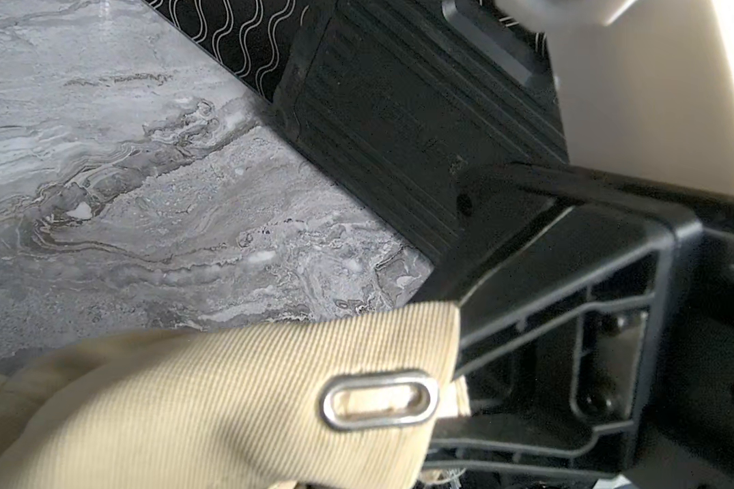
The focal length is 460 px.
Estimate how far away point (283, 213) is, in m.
0.54
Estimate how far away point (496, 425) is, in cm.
11.4
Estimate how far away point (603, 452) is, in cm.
12.6
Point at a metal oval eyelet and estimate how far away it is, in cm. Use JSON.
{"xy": [379, 401], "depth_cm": 9.0}
